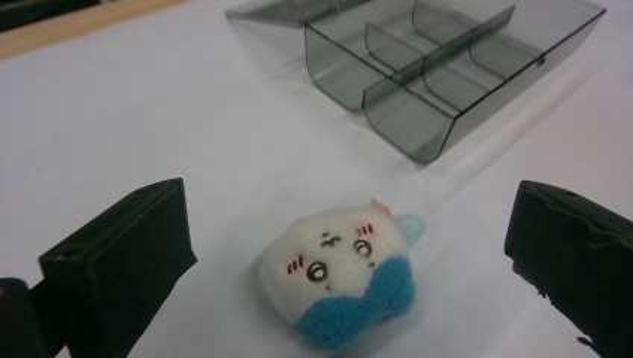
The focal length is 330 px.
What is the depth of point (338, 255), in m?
0.13
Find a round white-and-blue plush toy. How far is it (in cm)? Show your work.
Position in the image: (336, 278)
Opposite edges: (320, 214), (381, 322)
Size in the image = √((381 - 320)² + (322 - 214)²) = 124 px
Physical size ≈ 5.1 cm
Depth = focal length × physical size / size in the image = 330 × 5.1 / 124 = 13.6 cm
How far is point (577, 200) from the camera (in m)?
0.07
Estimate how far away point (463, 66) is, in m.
0.26
